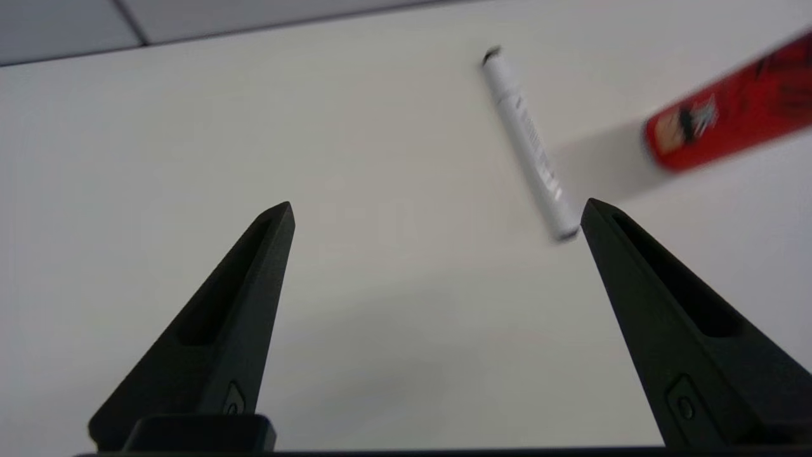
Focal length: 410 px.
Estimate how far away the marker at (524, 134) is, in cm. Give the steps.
True span ≈ 16.2 cm
Edges: (488, 50), (569, 237)
Apparent span = √((569 − 488)² + (237 − 50)²) = 204 px
Distance = focal length × true span ÷ apparent span = 410 × 16.2 ÷ 204 = 32.6 cm
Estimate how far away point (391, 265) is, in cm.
28.3
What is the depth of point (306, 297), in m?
0.268
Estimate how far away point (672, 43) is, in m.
0.372
